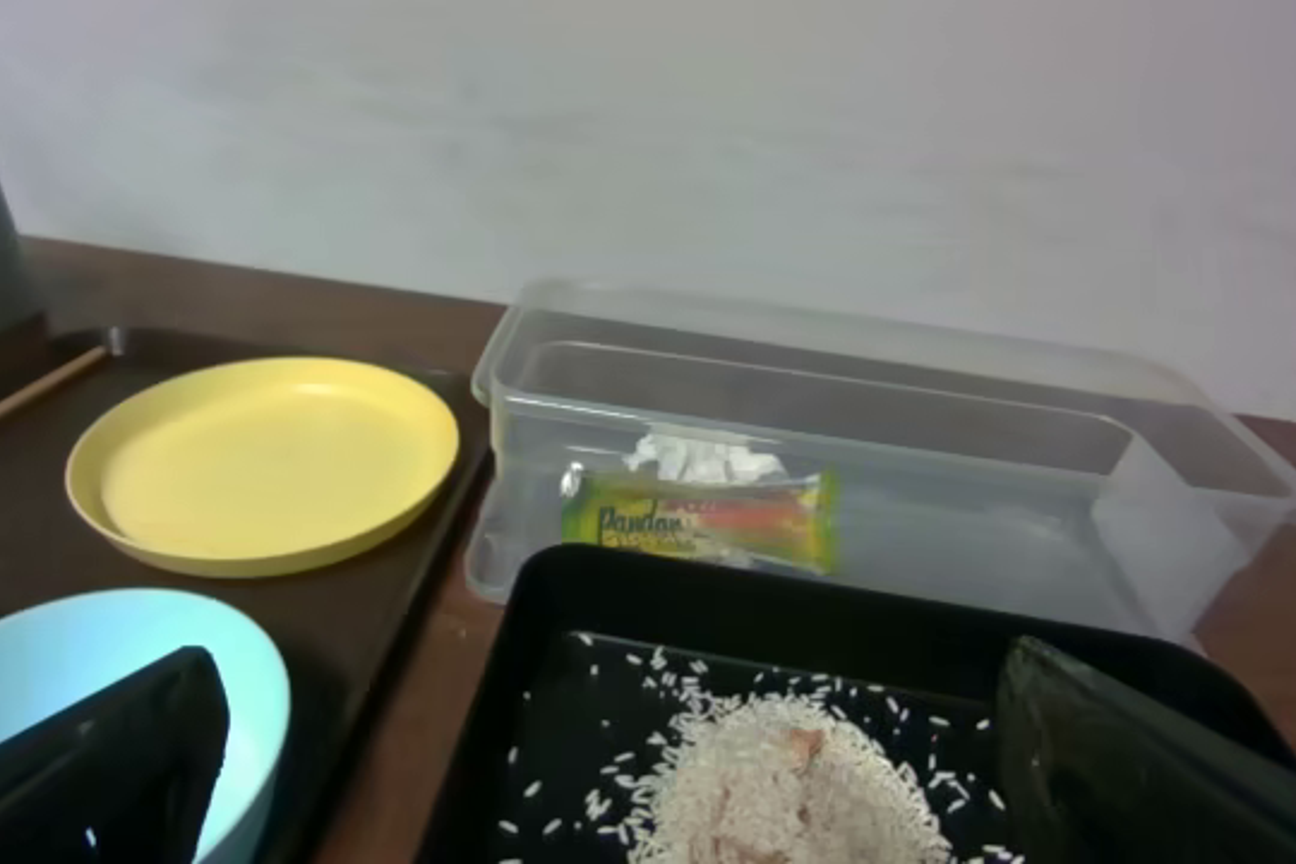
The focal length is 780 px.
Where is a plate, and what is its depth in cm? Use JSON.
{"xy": [265, 462], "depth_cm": 40.3}
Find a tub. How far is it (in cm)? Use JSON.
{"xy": [1177, 469], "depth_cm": 34.7}
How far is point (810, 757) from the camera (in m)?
0.274
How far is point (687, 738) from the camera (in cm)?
28.0
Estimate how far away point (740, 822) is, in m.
0.249
